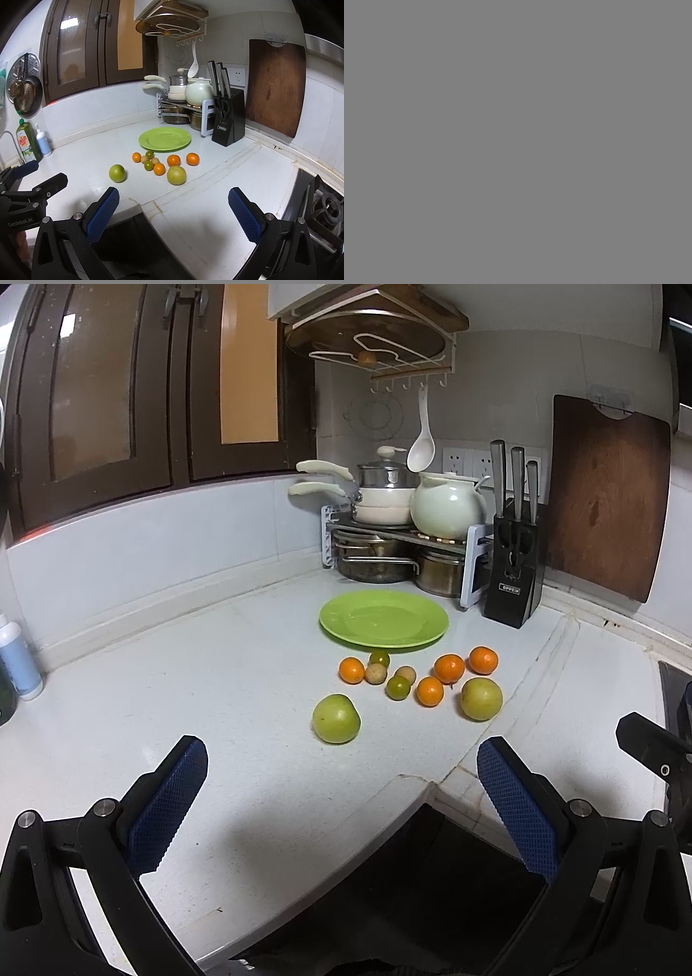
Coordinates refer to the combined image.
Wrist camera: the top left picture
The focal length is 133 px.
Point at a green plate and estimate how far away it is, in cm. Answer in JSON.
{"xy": [165, 140], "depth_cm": 56.7}
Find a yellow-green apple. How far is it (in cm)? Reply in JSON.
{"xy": [176, 175], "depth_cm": 32.6}
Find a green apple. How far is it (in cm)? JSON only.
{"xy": [117, 172], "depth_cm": 33.1}
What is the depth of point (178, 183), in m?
0.330
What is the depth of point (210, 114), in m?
0.556
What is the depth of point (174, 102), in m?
0.681
